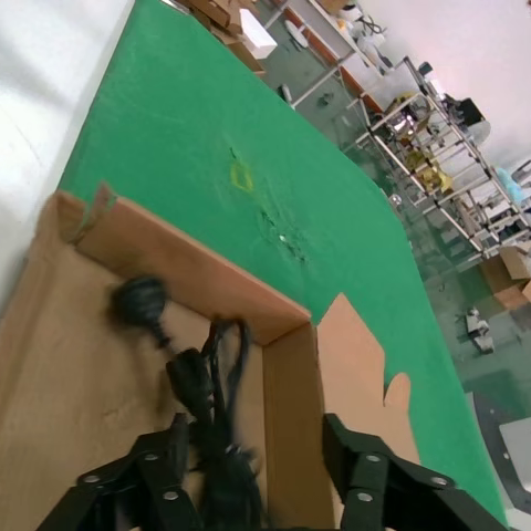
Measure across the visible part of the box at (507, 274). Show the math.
Physical size ≈ 57.9 cm
Opposite edges: (497, 256), (524, 303)
Size in pixels = √((524 - 497)² + (303 - 256)²) = 54 px
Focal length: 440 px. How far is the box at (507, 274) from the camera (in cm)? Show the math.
Depth = focal length × physical size / size in pixels = 440 × 57.9 / 54 = 471.8 cm
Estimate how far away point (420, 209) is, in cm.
449.1
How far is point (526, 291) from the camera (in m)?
4.606
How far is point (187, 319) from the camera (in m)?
0.315
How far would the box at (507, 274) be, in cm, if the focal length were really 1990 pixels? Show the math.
Depth = focal length × physical size / size in pixels = 1990 × 57.9 / 54 = 2133.7 cm
